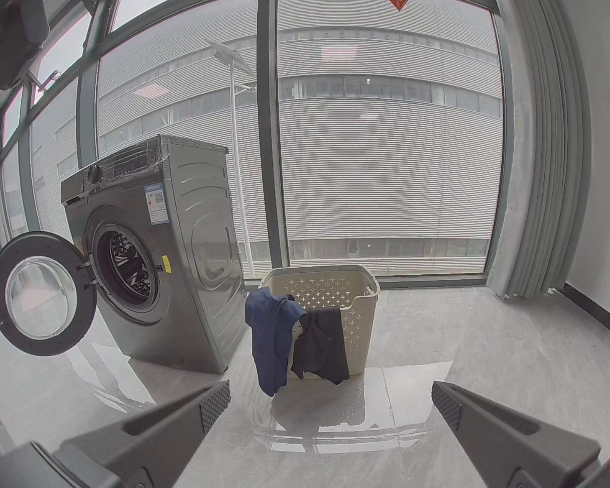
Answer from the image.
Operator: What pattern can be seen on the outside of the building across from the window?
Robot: The building has a pattern of thin horizontal lines.
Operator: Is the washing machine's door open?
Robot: Yes, the washing machine's door is wide open.
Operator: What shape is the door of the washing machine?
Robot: Round
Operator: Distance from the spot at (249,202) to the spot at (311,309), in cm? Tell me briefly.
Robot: 90.0 cm
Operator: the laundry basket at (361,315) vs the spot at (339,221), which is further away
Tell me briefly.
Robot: That would be the spot at (339,221).
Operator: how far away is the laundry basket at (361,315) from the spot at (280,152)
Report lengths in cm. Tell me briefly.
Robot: I get 99.8 cm.
